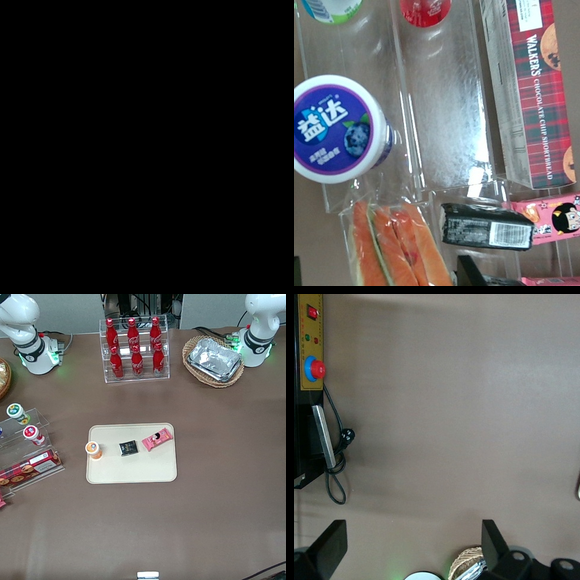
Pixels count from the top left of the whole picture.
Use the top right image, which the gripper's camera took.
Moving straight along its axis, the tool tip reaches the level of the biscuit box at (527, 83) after 105 millimeters.
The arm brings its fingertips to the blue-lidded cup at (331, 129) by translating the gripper 23 millimeters left, 74 millimeters up and 14 millimeters back.
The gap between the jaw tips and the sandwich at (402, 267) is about 18 millimeters.
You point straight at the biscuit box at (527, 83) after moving 128 millimeters right and 117 millimeters up.
